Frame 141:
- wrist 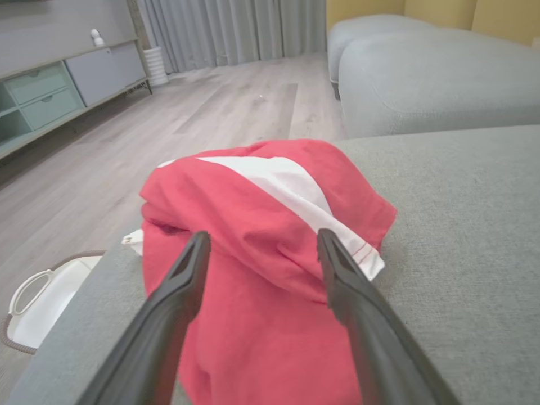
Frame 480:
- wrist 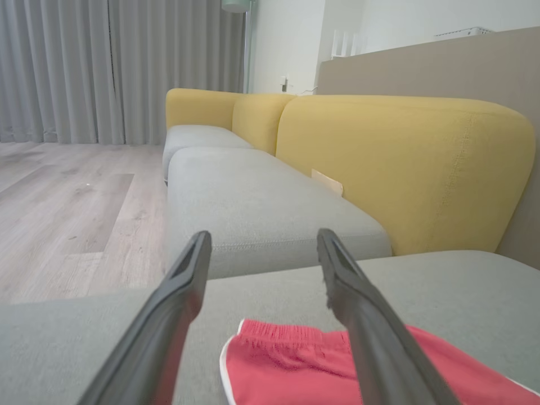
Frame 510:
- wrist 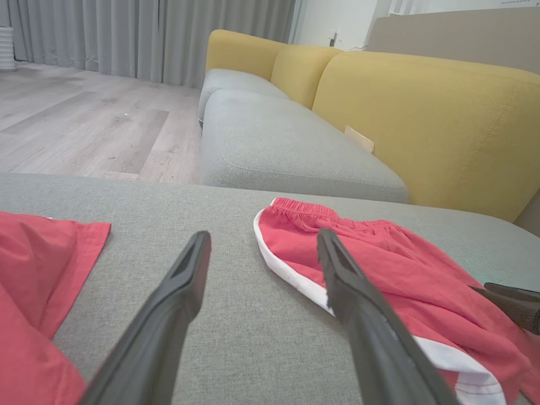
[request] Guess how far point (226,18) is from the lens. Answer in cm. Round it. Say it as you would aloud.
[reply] Three hundred nineteen centimetres.
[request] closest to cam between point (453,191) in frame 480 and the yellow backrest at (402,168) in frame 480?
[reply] Point (453,191) in frame 480.
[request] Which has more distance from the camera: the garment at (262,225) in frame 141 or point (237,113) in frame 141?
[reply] Point (237,113) in frame 141.
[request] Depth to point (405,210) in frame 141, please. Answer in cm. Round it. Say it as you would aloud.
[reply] Twenty-five centimetres.
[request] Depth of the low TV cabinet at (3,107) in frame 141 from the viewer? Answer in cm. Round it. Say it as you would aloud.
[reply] One hundred forty-five centimetres.
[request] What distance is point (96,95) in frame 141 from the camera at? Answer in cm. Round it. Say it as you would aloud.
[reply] Two hundred centimetres.
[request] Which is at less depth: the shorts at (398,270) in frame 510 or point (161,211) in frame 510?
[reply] The shorts at (398,270) in frame 510.
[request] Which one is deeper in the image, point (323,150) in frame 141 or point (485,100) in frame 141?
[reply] Point (485,100) in frame 141.
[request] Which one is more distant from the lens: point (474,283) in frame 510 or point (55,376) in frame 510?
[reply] Point (474,283) in frame 510.
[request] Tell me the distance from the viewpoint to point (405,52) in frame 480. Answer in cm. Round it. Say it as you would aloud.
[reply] One hundred fifteen centimetres.
